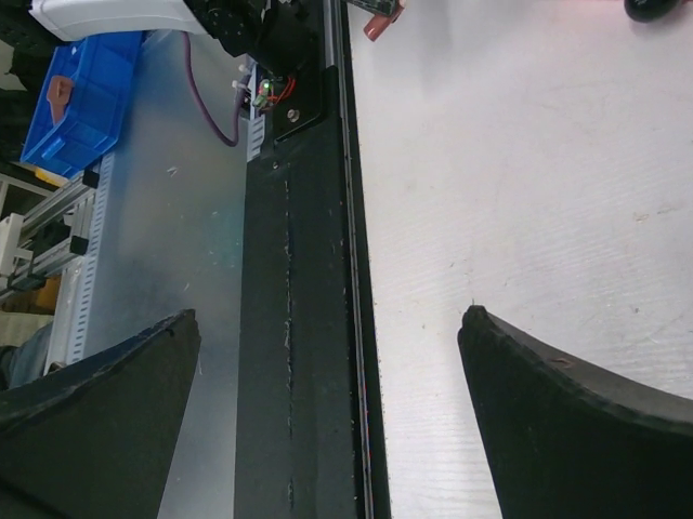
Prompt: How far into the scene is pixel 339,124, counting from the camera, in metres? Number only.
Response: 0.457

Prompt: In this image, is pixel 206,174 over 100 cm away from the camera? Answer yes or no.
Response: No.

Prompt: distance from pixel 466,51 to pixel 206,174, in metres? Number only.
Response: 0.339

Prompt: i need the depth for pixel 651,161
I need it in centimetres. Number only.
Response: 28.3

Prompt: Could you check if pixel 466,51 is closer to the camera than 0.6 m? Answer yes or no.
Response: Yes.

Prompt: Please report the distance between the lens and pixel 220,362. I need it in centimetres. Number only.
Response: 46.5

